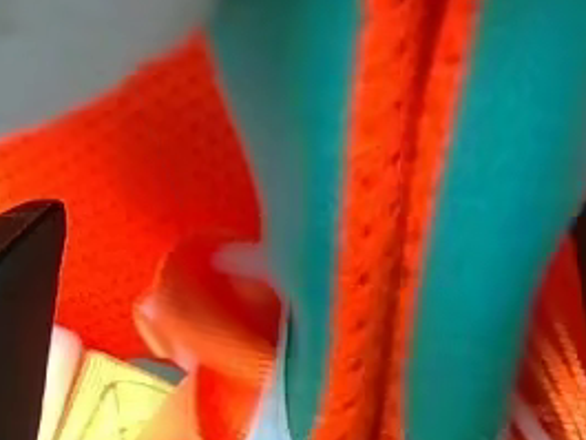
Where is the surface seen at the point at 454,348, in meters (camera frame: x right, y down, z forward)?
(0.018, 0.014, 0.101)

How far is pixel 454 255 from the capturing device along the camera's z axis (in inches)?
3.65

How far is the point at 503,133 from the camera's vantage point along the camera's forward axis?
0.084m

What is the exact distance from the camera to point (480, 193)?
88mm

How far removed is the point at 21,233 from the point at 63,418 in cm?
7.2

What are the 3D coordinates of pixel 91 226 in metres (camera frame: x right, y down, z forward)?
(-0.037, 0.001, 0.157)

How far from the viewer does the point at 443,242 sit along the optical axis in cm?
9.2

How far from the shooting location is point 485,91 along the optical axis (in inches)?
3.23

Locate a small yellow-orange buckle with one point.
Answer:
(113, 412)

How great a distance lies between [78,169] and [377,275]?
3.00 inches

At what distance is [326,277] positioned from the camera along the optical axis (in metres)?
0.097

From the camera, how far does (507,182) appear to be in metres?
0.087

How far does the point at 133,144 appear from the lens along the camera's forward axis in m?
0.144
